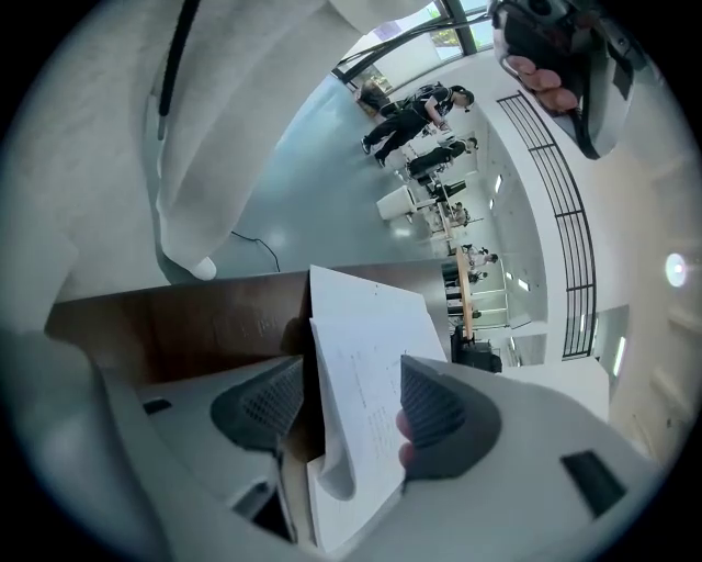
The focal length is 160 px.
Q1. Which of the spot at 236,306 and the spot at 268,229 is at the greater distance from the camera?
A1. The spot at 268,229, I'd say.

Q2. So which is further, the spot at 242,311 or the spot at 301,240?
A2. The farther one is the spot at 301,240.

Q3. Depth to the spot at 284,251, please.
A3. It's about 100.6 centimeters away.

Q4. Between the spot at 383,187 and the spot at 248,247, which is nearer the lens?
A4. The spot at 248,247, it seems.

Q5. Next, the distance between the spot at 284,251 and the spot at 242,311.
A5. Roughly 99.7 centimeters.

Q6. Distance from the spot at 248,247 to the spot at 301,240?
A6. roughly 36.5 centimeters

